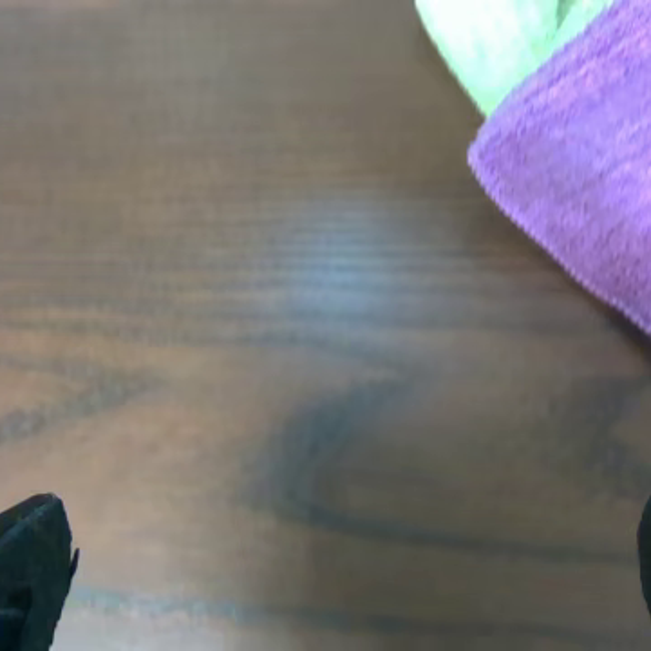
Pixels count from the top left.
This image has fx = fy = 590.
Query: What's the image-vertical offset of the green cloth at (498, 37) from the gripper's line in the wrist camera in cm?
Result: 7.8 up
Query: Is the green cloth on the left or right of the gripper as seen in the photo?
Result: right
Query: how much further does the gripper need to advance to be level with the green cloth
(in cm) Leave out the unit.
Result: 16.6
